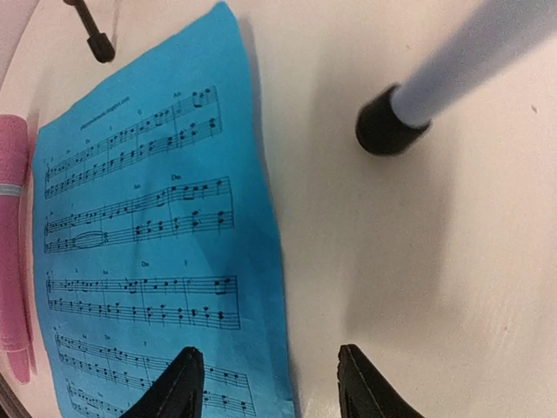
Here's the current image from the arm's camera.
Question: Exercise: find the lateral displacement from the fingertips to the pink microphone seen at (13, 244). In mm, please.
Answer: Around 212 millimetres to the left.

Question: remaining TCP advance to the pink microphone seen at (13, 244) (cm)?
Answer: 9.2 centimetres.

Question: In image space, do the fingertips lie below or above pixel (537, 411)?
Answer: In the photo, the fingertips are above pixel (537, 411).

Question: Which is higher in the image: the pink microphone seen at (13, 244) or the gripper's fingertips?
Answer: The pink microphone seen at (13, 244) is higher in the image.

